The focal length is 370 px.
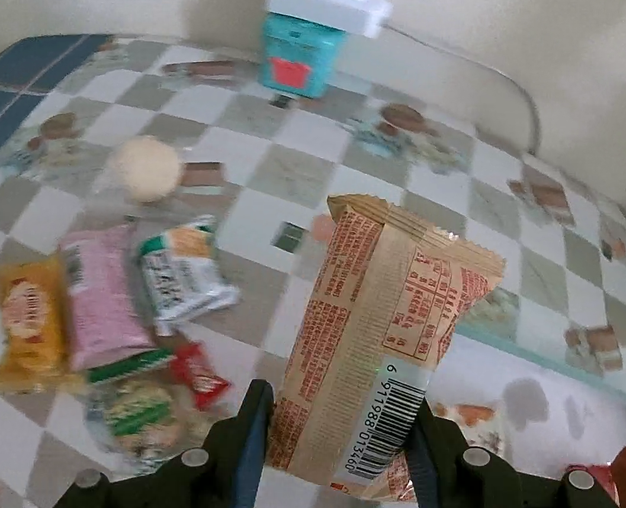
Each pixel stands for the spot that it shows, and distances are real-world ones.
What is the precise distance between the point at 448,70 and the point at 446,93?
32mm

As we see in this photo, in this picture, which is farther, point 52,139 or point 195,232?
point 52,139

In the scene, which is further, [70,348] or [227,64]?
[227,64]

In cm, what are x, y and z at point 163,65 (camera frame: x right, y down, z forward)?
(-18.2, -23.4, 37.3)

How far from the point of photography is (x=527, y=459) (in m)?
0.216

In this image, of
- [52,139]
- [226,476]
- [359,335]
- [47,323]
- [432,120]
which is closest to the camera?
[226,476]

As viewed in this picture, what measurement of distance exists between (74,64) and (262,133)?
316 mm

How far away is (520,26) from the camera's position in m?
0.275

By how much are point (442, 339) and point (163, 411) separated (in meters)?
0.173

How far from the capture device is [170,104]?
1.117ft

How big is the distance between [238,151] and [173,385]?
20.9cm

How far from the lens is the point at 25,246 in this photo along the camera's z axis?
9.58 inches

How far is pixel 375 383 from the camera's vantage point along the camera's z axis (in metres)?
0.088

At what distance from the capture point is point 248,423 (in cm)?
8.5

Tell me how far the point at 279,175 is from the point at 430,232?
22.8cm

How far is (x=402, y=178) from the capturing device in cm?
33.0

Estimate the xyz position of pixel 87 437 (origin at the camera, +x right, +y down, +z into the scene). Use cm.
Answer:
(-15.5, 11.8, 18.8)

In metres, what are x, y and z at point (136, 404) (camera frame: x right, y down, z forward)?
(-0.108, 0.087, 0.187)

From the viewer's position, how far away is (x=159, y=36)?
402mm

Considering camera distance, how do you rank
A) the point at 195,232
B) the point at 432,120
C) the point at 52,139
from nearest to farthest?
the point at 195,232, the point at 52,139, the point at 432,120

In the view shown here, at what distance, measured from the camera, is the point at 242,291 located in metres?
0.255

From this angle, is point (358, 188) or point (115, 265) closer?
point (115, 265)

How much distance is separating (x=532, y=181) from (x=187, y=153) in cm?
36.9
